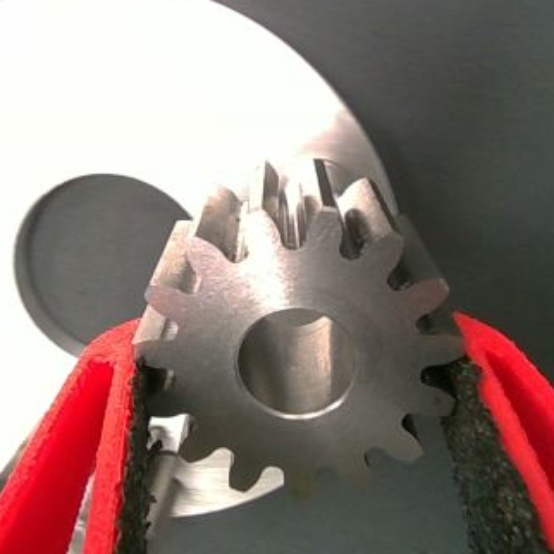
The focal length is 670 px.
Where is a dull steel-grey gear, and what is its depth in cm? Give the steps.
Position in the image: (300, 382)
Edge pixels: (153, 366), (445, 288)
Apparent size = √((445 - 153)² + (366 - 288)²) = 302 px
Real size ≈ 3.7 cm
Distance from the camera = focal length · real size / apparent size = 670 · 3.7 / 302 = 8.2 cm
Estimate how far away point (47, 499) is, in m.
0.07
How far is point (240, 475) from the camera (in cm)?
8.7
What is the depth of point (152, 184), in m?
0.15
